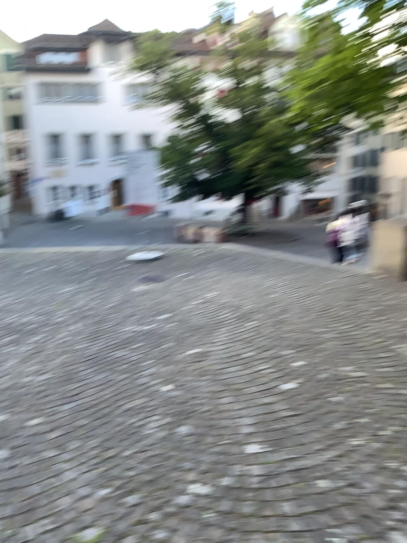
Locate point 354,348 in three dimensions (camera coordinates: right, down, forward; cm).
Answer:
(132, 72, 393)

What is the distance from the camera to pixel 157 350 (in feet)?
13.2

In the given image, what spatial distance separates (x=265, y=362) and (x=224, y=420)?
1.04m

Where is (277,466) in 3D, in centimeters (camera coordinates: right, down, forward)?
(36, 97, 218)

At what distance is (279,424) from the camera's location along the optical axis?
8.53 feet

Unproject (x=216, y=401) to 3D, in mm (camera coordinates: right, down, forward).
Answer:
(89, 887, 2947)

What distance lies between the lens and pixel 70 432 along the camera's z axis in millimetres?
2582

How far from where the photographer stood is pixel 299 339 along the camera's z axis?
4.19m

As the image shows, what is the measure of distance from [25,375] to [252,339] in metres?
2.00

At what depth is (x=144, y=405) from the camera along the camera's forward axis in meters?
2.92

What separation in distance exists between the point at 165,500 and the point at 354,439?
1085 mm

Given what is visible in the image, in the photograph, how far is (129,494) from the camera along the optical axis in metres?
1.99

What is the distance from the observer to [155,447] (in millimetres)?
2379

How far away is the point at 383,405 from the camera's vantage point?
9.25 feet

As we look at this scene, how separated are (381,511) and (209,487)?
724 millimetres

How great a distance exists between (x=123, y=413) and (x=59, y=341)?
181cm

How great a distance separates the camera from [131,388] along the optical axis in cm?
320
